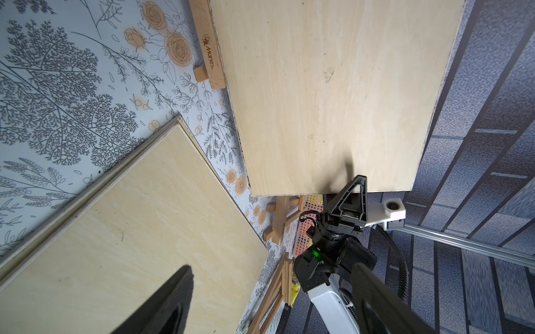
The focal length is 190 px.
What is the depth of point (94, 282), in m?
0.204
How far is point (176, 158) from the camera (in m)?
0.267
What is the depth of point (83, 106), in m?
0.189
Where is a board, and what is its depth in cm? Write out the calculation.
Pixel: (335, 68)
Endpoints: (230, 97), (437, 97)
Apparent size = 437 - 230 = 207 px
Physical size ~ 28.4 cm
Depth = focal length * physical size / apparent size = 190 * 28.4 / 207 = 26.1 cm
